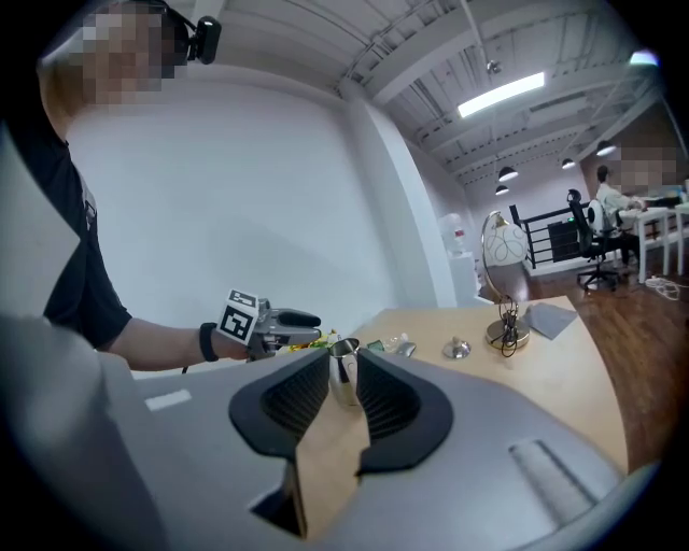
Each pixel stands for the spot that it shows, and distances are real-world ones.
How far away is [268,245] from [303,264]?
0.187m

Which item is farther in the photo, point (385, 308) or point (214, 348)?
point (385, 308)

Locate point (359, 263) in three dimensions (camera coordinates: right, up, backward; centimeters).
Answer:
(8.5, 6.0, -102.6)

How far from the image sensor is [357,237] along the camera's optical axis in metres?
1.059

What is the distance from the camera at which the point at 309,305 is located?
779 millimetres

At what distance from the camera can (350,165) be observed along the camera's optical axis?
1.141 metres

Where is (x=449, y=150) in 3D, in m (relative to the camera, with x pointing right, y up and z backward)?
(2.477, 2.926, -2.946)

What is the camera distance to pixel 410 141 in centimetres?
212.9

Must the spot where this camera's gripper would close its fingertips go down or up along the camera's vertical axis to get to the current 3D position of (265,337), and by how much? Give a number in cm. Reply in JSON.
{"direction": "down", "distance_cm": 6.3}

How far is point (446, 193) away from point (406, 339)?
3.800m

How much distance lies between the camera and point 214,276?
1.782ft

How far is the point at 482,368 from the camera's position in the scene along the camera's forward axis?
33.4cm

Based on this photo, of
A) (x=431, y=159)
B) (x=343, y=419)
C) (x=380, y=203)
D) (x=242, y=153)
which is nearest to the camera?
(x=343, y=419)

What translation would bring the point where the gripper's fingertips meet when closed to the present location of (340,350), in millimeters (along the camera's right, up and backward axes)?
(-7, -162, -316)

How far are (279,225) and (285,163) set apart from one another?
407 millimetres

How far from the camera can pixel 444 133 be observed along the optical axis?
2122mm

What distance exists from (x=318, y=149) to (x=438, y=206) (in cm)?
253.1

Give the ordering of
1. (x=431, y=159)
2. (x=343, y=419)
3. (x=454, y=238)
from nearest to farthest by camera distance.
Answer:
(x=343, y=419), (x=454, y=238), (x=431, y=159)

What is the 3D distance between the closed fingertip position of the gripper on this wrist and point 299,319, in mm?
268

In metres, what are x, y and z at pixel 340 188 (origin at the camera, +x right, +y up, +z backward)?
(-0.033, 0.569, -1.034)

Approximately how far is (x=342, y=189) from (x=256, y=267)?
0.763 metres

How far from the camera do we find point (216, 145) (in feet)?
1.857

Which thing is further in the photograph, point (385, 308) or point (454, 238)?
point (454, 238)

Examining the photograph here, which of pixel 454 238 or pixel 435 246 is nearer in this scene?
pixel 435 246

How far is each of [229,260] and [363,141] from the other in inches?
54.11

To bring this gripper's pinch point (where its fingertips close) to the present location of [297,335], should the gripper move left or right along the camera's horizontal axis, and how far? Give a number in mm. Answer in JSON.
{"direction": "left", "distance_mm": 82}

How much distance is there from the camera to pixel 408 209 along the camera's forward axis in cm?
110.1
